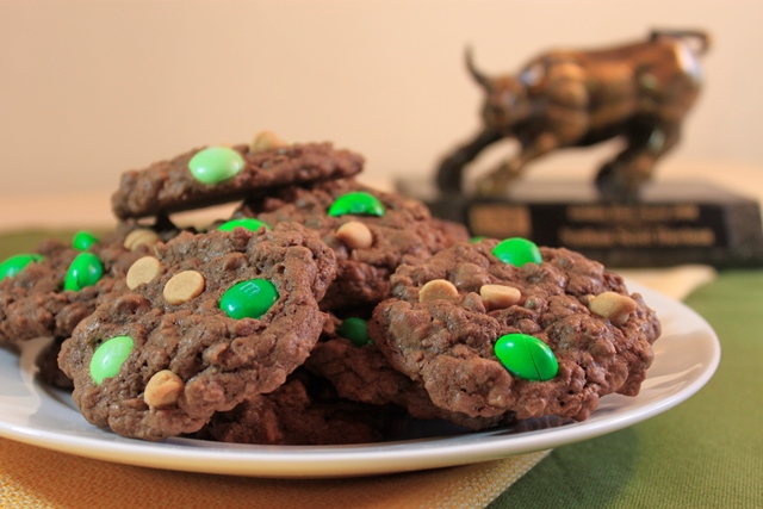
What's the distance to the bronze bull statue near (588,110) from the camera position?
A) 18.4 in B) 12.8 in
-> A
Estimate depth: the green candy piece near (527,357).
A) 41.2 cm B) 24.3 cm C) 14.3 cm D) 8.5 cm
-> B
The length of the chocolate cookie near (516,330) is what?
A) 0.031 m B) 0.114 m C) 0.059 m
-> C
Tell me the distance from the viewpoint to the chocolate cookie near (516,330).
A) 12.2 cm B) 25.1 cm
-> B
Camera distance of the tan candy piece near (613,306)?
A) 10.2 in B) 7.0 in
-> A
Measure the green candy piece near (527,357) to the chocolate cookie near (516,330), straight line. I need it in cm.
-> 0.9 cm
